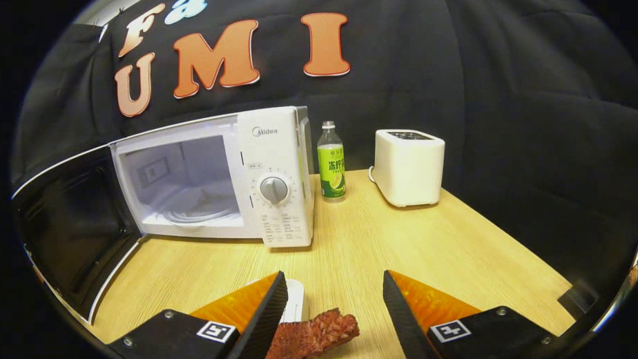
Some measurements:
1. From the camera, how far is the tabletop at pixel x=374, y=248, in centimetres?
Roughly 33.5 cm from the viewpoint.
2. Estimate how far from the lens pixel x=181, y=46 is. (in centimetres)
54.6 cm.
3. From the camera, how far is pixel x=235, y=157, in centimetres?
That's 30.9 cm.
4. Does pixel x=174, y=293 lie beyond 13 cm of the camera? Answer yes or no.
yes
